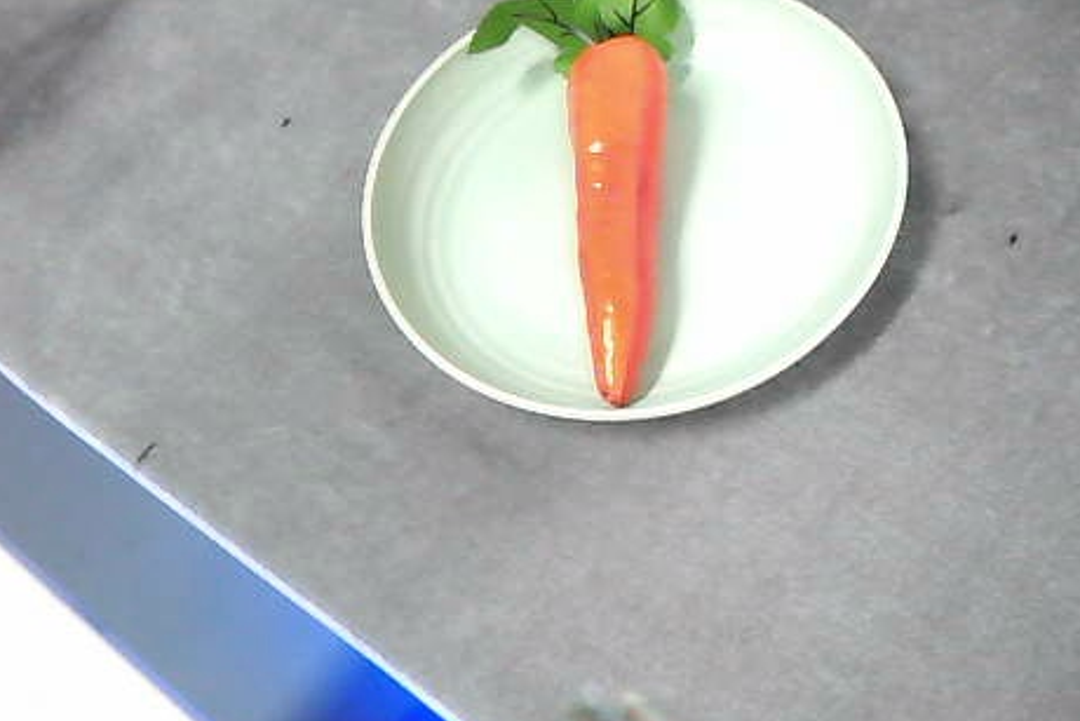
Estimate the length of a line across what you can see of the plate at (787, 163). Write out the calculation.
Physical size ≈ 19.7 cm
Opposite edges: (375, 288), (899, 123)
Size in the image = √((899 − 375)² + (288 − 123)²) = 549 px
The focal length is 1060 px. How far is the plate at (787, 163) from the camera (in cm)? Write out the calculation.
Depth = focal length × physical size ÷ size in the image = 1060 × 19.7 ÷ 549 = 38.0 cm
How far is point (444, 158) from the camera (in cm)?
43.0
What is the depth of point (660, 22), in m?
0.411
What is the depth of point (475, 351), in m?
0.390
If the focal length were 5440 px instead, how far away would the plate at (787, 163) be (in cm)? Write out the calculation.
Depth = focal length × physical size ÷ size in the image = 5440 × 19.7 ÷ 549 = 195.2 cm
